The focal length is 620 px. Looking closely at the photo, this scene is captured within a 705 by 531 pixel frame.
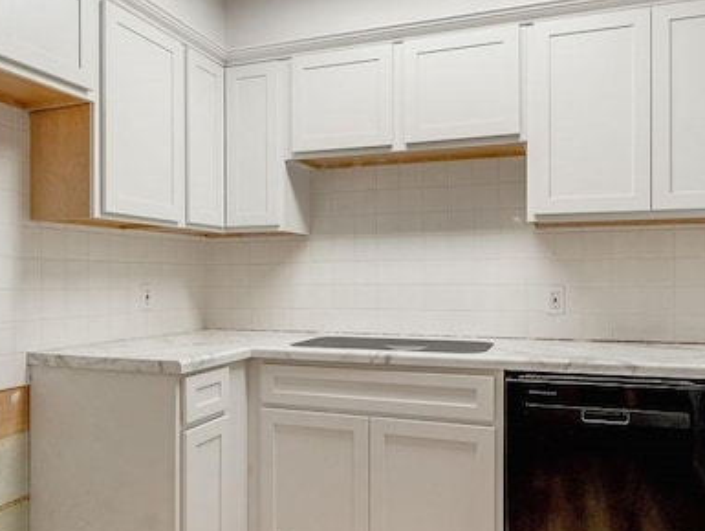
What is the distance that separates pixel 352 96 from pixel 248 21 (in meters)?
0.71

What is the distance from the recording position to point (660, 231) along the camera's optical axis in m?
2.47

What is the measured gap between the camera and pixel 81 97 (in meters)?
2.06

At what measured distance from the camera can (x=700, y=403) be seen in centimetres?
186

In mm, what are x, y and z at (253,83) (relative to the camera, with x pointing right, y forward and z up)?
(-444, 2801, 817)

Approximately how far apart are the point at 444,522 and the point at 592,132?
1.49 m

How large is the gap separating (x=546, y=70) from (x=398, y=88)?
0.58 m

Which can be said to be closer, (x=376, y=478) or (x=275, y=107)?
(x=376, y=478)

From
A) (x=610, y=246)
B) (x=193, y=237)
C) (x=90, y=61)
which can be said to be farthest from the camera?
(x=193, y=237)

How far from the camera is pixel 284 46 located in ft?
8.96

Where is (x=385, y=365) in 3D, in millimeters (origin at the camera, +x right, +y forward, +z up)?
(116, 2168, -352)

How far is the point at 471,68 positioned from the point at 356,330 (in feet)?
4.08

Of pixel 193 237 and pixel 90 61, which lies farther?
pixel 193 237

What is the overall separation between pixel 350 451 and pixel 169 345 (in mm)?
828

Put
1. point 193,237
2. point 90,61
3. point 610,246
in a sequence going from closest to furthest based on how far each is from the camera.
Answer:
1. point 90,61
2. point 610,246
3. point 193,237

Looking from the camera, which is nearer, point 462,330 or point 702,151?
point 702,151

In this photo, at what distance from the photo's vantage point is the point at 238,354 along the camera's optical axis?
2273mm

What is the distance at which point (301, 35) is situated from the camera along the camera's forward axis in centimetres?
281

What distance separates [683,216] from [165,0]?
2156mm

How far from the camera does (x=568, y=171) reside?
230 centimetres

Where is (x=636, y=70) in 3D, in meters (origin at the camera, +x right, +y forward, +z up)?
(1.01, 2.22, 0.69)

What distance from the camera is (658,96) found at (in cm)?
220

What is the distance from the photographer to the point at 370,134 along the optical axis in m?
2.57
